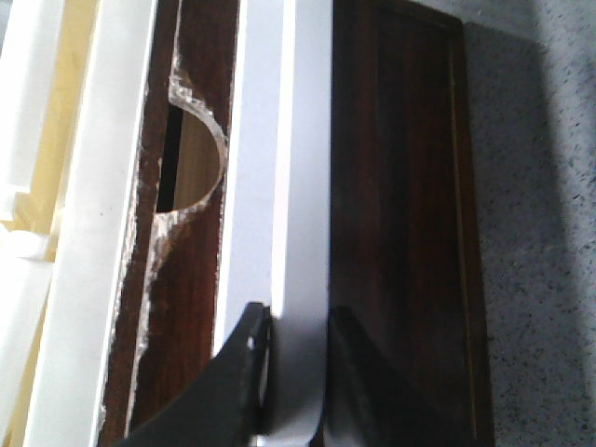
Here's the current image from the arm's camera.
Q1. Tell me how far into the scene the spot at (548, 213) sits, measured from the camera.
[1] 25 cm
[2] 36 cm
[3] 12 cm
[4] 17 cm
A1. 1

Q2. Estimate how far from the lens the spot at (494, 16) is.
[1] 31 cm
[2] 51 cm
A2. 1

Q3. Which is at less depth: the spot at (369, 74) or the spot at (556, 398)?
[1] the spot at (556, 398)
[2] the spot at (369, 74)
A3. 1

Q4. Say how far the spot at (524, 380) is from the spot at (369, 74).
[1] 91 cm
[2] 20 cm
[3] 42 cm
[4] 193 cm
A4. 2

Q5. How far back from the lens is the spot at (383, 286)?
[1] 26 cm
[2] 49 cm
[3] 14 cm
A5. 1

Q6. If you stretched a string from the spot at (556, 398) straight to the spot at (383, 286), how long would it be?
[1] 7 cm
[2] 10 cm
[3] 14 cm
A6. 2

